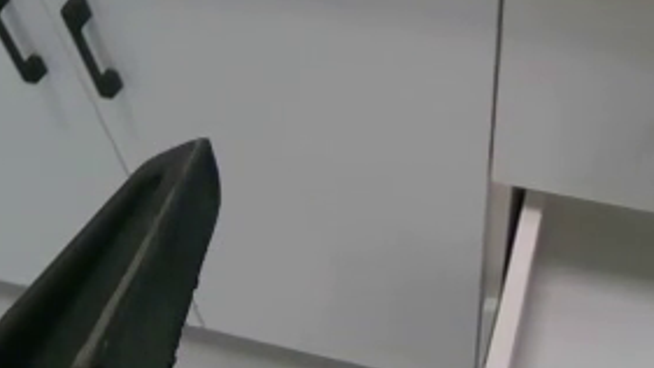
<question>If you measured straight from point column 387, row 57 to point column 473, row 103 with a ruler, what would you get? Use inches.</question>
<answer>3.1 inches</answer>
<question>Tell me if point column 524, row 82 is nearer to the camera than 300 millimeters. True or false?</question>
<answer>false</answer>
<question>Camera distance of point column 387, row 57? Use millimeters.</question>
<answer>609 millimeters</answer>
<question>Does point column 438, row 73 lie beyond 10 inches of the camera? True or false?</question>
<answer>true</answer>
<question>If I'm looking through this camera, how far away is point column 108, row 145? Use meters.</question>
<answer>0.839 meters</answer>
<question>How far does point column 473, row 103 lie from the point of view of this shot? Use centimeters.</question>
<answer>61.8 centimeters</answer>
